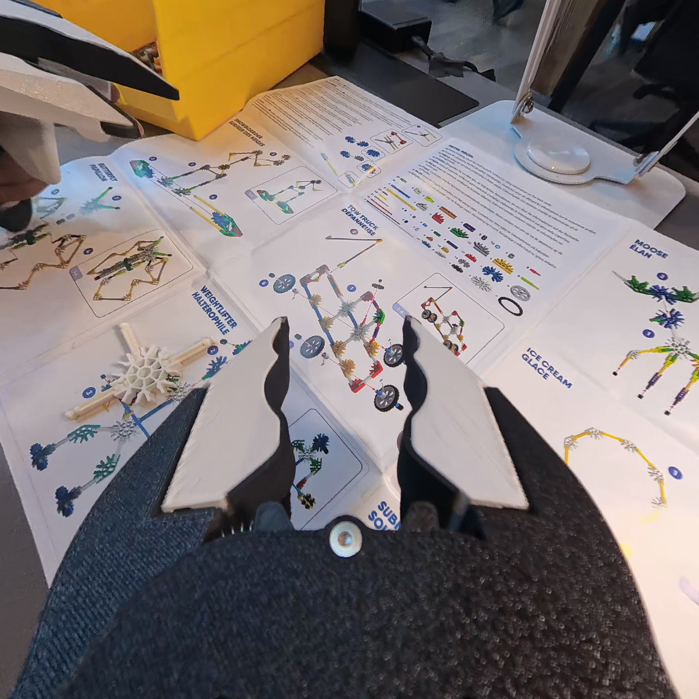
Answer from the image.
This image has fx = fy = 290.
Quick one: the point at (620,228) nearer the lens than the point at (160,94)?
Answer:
no
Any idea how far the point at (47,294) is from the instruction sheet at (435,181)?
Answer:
327mm
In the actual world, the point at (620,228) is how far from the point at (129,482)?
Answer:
348mm
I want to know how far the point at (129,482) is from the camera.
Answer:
64mm
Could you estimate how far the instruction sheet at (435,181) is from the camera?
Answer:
282mm
